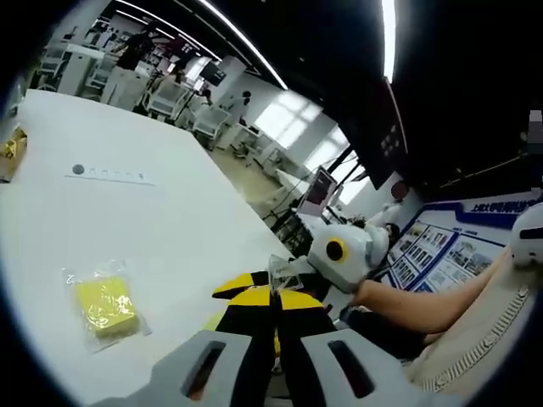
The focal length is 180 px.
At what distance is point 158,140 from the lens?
654mm

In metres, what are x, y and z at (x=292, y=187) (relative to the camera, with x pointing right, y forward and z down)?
(0.206, 2.129, -0.194)

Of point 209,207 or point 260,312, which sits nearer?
point 260,312

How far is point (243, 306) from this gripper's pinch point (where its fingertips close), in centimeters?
5.0

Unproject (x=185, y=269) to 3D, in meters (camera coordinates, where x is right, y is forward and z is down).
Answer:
(-0.191, 0.331, 0.138)

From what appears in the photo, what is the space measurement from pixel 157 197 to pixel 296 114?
553.0 cm

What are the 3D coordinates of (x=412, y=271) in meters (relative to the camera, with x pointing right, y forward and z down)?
(1.995, 1.893, 0.979)

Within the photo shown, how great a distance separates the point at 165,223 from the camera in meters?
0.383

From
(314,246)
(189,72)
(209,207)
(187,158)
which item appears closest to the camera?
(314,246)

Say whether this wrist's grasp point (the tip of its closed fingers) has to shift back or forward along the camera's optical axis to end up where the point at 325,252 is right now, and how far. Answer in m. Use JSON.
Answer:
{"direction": "forward", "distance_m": 0.071}

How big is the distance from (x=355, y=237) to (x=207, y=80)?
3.839 meters

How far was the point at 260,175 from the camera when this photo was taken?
4.837m

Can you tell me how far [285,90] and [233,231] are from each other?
6.068 m

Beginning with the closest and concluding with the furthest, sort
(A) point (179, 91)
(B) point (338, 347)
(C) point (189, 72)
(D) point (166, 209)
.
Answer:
(B) point (338, 347), (D) point (166, 209), (A) point (179, 91), (C) point (189, 72)

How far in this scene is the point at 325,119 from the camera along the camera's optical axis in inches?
189.45

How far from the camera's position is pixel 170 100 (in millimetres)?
2028

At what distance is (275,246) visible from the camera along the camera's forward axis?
0.683 metres

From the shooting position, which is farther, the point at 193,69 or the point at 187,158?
the point at 193,69

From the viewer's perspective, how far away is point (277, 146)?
17.059ft

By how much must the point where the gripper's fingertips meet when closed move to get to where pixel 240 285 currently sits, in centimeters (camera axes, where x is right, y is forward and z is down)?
(-3.8, 7.0, 4.6)

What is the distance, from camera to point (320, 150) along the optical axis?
15.967 ft

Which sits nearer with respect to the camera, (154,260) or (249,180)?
(154,260)

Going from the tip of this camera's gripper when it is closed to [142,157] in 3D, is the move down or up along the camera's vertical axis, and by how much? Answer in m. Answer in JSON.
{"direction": "up", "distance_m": 0.214}

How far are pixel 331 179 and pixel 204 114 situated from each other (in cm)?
253.1

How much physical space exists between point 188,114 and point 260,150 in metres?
2.483

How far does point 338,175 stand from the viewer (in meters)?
4.663

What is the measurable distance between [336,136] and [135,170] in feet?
16.927
